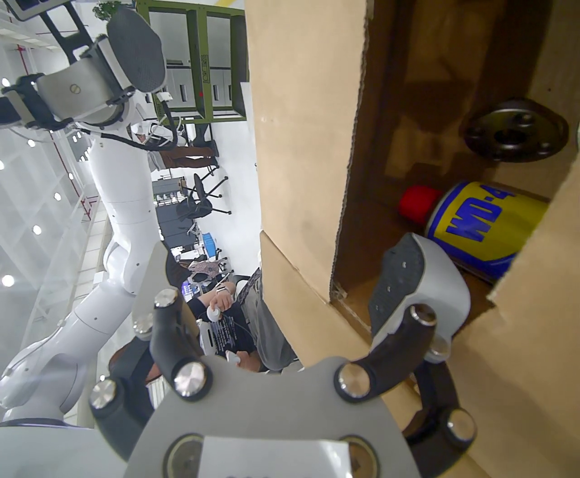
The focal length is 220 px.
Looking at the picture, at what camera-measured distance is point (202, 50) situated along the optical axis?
1.226m

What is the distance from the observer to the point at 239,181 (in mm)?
2555

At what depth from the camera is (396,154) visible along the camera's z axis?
23.5cm

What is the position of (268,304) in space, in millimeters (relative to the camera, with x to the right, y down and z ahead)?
(-21, 94, 277)

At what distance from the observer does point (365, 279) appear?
0.165 meters

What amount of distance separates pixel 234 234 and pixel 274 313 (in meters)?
3.074

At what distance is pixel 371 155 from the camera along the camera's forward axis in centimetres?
26.4

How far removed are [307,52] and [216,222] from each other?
411.7cm

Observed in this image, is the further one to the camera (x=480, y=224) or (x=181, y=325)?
(x=480, y=224)

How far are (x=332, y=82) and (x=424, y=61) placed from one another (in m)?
0.173

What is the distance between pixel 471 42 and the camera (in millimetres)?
149

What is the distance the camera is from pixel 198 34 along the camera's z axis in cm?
117.8

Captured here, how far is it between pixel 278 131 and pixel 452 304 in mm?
128

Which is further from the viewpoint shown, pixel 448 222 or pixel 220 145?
pixel 220 145

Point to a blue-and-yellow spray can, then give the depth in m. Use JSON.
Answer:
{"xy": [485, 226], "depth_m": 0.133}

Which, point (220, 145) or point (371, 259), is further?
point (220, 145)

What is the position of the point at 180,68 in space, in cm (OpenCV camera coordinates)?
(-71.6, -112.8, 141.0)

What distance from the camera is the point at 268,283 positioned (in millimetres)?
253
